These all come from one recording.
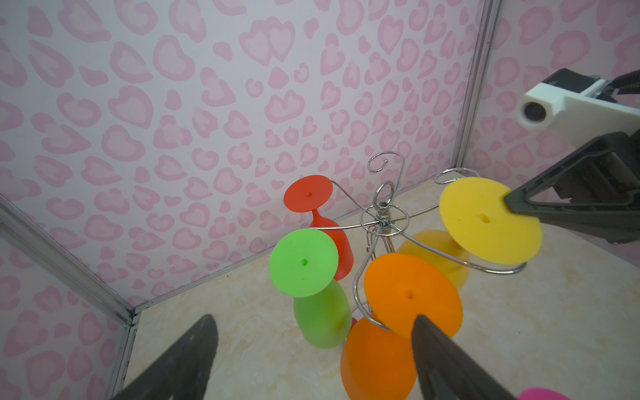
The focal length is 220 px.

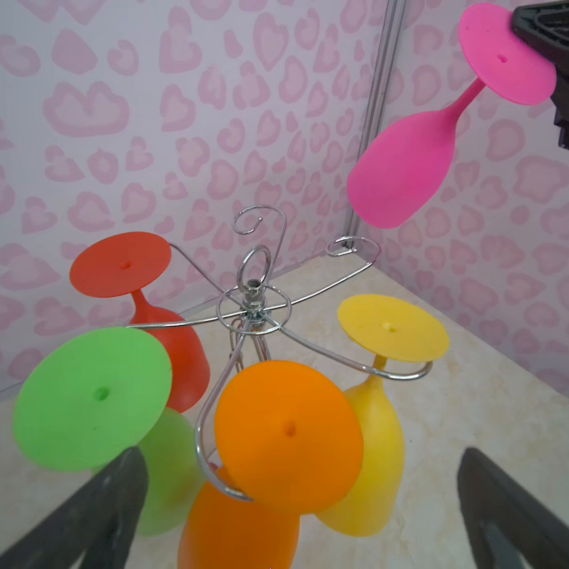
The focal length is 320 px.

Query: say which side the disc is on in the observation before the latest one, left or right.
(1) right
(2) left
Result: (1)
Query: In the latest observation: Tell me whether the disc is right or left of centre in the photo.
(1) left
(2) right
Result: (1)
